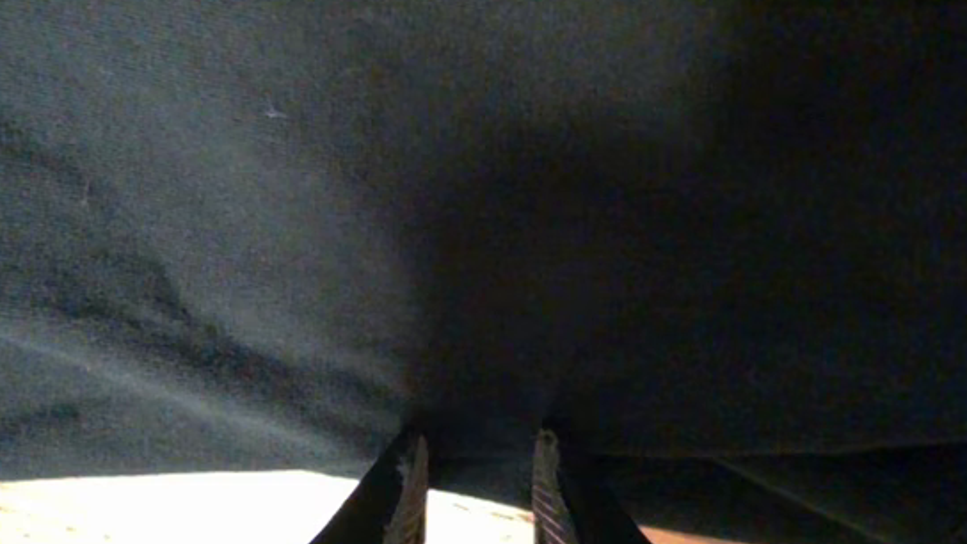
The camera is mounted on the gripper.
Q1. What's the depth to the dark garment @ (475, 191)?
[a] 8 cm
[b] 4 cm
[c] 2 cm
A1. a

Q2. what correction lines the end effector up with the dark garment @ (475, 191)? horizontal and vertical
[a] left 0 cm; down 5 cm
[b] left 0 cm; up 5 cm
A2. b

